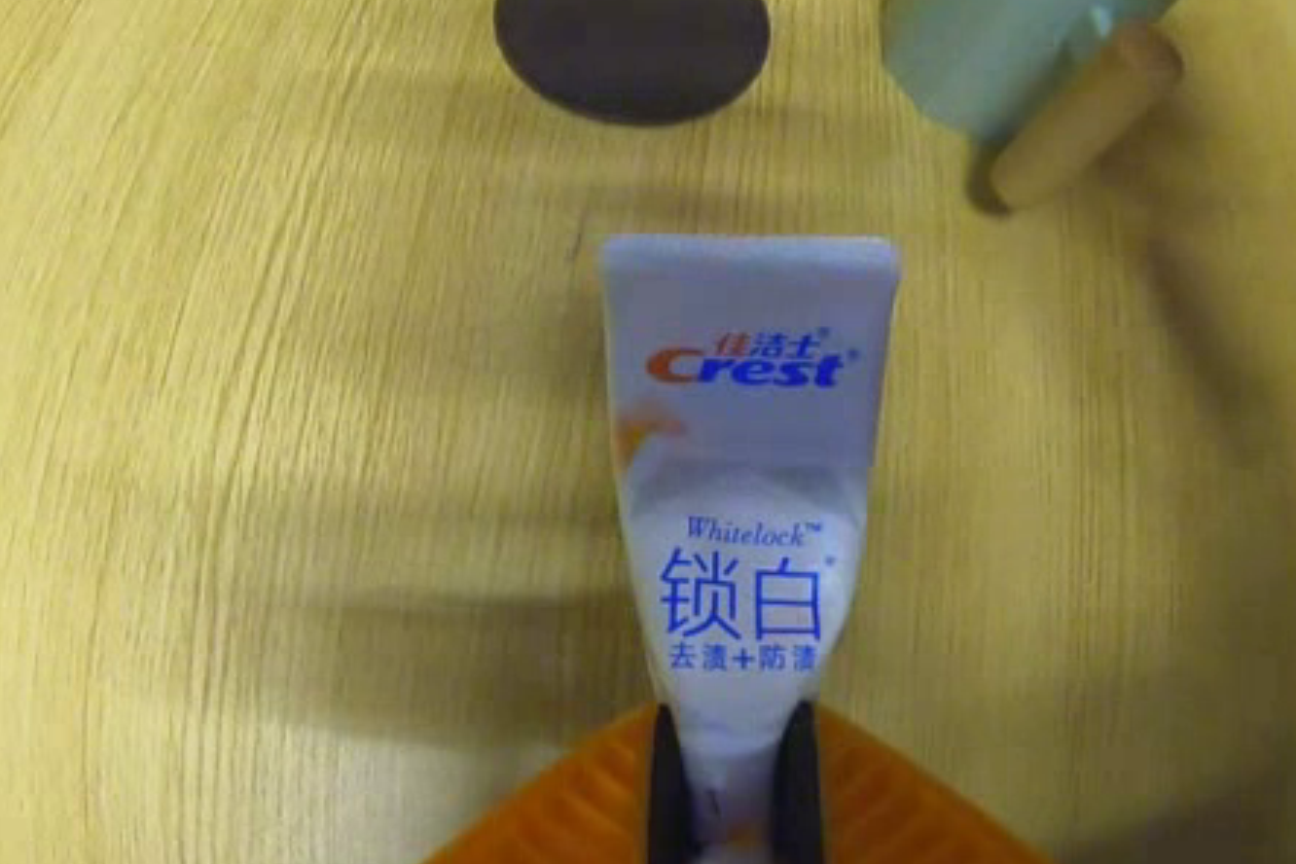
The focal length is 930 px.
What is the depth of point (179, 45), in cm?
33.0
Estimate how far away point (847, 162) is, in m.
0.356
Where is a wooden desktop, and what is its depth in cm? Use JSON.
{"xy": [27, 363], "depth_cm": 26.5}
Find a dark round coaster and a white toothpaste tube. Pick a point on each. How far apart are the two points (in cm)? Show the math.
Dark round coaster: pixel (631, 27), depth ≈ 36.2 cm
White toothpaste tube: pixel (742, 483), depth ≈ 13.2 cm
Offset in the image plane ≈ 16.7 cm
Depth offset = 36.2 − 13.2 = 23.0 cm
Distance = √(offset in the image plane² + depth offset²) = √(16.7² + 23.0²) = 28.4 cm
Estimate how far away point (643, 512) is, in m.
0.132
